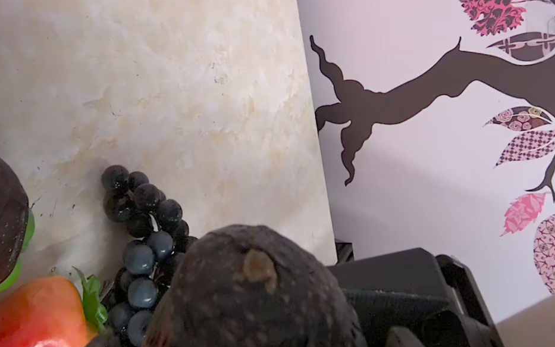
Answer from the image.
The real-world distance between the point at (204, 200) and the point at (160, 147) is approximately 7 cm.
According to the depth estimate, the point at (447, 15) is 61 cm from the camera.
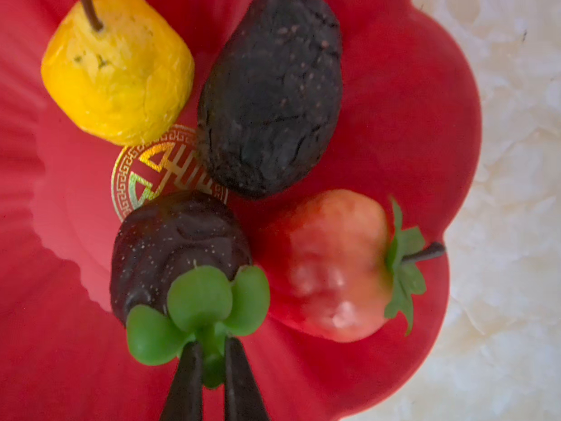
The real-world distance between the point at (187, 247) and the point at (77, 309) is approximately 8 cm.
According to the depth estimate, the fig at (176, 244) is 10 cm from the camera.
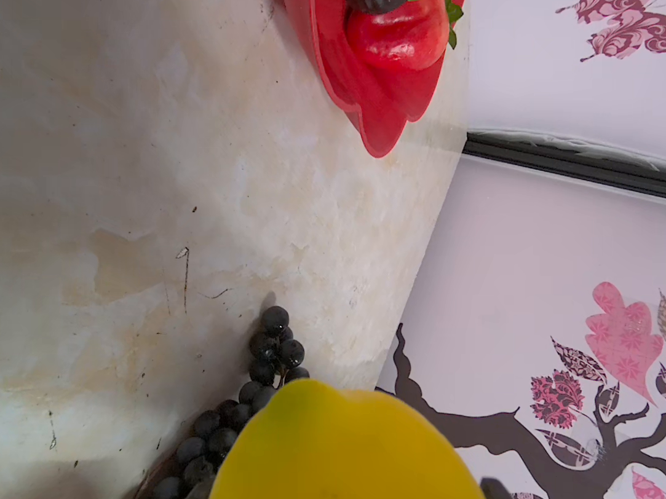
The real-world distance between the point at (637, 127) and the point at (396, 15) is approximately 63 cm.
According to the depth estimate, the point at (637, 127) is 69 cm from the camera.
